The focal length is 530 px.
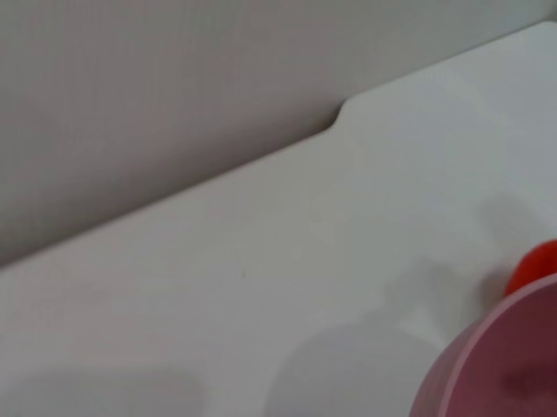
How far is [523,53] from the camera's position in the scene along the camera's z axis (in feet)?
1.927

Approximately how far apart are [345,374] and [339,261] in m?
0.079

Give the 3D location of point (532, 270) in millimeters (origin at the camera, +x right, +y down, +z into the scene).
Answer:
(166, 38, 342)

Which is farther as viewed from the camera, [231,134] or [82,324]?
[231,134]

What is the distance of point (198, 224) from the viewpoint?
35.9 centimetres

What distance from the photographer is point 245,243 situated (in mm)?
355

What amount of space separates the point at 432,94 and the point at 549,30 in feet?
0.795

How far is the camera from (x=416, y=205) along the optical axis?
405 millimetres

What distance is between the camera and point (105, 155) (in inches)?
13.63

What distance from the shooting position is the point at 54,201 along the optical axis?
34.6 cm

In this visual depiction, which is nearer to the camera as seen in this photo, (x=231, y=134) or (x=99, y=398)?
(x=99, y=398)

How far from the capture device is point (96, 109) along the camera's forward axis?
315mm

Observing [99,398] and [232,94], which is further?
[232,94]

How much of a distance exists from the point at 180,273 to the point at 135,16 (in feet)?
0.496

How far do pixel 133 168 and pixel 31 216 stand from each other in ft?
0.236

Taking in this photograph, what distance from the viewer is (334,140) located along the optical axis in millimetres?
440

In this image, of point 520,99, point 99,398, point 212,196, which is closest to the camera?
point 99,398

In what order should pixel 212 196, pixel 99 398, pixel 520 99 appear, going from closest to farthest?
pixel 99 398 < pixel 212 196 < pixel 520 99

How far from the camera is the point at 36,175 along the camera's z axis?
322mm

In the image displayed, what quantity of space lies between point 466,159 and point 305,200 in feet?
0.512

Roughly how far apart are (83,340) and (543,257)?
28.3cm

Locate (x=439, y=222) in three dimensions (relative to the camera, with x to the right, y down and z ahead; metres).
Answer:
(0.124, 0.009, 0.397)

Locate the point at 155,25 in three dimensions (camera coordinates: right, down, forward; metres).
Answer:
(-0.066, -0.105, 0.301)
